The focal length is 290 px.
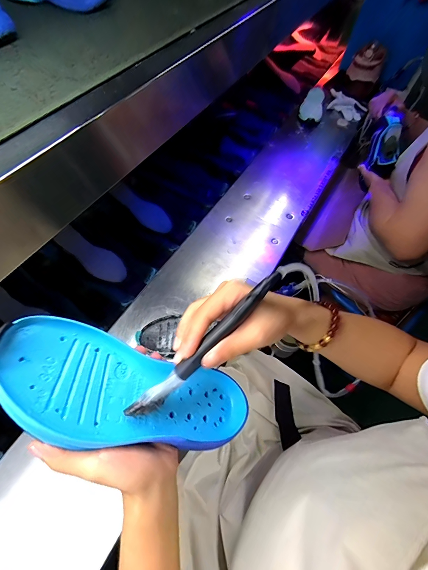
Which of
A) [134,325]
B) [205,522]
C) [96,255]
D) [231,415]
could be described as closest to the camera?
[231,415]

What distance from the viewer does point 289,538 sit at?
0.767ft

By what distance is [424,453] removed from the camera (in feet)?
0.71

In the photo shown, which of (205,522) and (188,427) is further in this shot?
(205,522)

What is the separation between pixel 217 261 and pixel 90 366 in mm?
485

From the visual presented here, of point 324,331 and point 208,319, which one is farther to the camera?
point 324,331

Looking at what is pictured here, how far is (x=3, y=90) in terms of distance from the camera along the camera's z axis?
32.9 cm

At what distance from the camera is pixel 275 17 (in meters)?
0.71

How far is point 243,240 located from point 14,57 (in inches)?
21.75

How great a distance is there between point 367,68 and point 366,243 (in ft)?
3.17

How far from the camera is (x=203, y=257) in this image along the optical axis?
713 millimetres

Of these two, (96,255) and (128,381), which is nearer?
(128,381)

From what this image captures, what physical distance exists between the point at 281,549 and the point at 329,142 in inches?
46.44

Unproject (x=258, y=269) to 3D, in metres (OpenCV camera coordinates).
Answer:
(0.111, -0.041, 0.723)

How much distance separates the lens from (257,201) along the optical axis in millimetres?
839

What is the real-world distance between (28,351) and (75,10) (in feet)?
1.82

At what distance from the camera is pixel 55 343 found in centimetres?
24.7

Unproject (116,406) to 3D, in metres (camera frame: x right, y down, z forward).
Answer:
(-0.086, 0.106, 0.261)

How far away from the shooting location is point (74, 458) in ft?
0.75

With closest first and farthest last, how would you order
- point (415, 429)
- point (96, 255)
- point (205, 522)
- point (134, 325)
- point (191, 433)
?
point (415, 429)
point (191, 433)
point (205, 522)
point (134, 325)
point (96, 255)

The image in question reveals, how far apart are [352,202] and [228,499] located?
3.458 ft

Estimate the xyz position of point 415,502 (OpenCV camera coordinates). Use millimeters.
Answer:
(125, 135, 189)

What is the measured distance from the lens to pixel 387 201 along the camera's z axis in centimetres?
78.3
